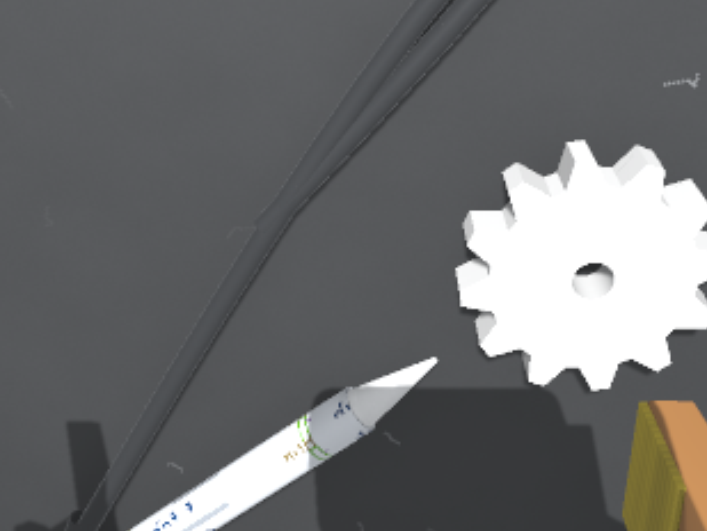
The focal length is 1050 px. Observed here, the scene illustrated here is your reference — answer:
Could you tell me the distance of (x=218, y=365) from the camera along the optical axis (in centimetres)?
23.8

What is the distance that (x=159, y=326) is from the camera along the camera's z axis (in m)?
0.23

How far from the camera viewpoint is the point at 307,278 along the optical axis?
226 millimetres

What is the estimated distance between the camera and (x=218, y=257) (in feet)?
0.73
